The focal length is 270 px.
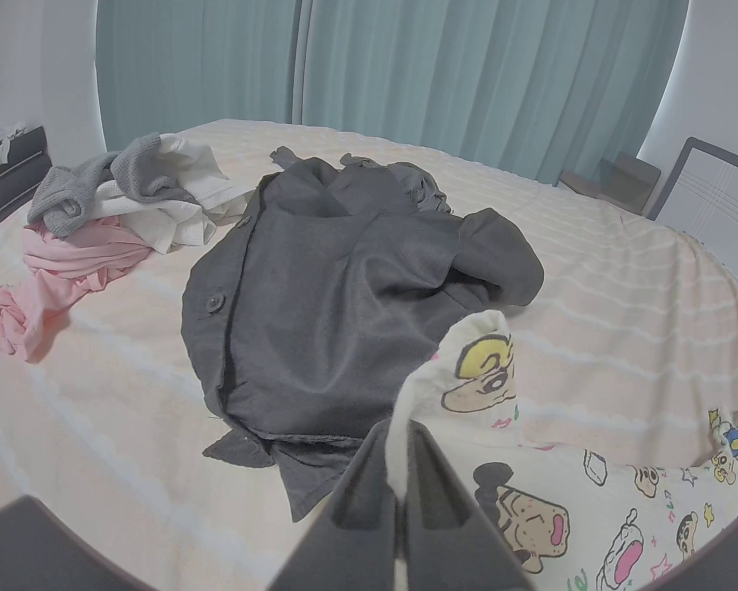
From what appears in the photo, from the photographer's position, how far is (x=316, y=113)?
111.9 cm

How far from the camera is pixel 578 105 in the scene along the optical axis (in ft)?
2.788

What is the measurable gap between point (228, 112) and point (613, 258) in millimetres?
1698

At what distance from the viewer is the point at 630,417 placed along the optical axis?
0.177 metres

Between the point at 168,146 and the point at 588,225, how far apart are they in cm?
88.0

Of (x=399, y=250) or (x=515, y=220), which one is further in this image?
(x=515, y=220)

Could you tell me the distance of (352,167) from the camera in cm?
33.2

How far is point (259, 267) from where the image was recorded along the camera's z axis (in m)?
0.151

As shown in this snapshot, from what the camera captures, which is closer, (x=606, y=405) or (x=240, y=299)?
(x=240, y=299)

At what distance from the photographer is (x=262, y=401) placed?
118 mm

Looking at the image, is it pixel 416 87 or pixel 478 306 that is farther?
pixel 416 87

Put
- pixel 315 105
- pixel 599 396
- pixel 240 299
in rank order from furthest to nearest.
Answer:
1. pixel 315 105
2. pixel 599 396
3. pixel 240 299

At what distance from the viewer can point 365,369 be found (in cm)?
12.3

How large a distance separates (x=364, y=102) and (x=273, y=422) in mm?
1325

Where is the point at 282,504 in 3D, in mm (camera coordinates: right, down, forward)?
(-53, 122, 132)

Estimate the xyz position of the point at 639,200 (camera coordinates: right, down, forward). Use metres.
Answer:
(1.200, -0.419, 0.801)

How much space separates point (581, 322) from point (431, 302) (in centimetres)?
24.4

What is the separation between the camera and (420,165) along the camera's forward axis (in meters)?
0.692

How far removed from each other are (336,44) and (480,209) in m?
1.064

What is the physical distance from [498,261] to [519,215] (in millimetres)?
416

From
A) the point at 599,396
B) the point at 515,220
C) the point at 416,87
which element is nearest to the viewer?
the point at 599,396

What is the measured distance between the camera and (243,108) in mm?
1133

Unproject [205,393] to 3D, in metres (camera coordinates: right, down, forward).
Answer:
(-0.087, 0.051, 0.127)
